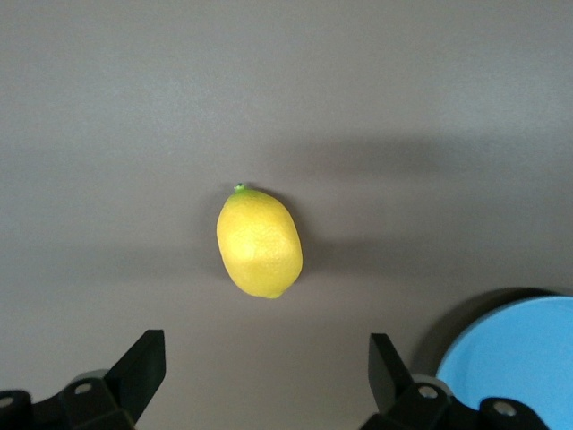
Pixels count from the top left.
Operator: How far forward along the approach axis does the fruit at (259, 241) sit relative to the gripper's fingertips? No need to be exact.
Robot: Still 9cm.
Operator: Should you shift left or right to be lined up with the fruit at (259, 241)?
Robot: Easy: left.
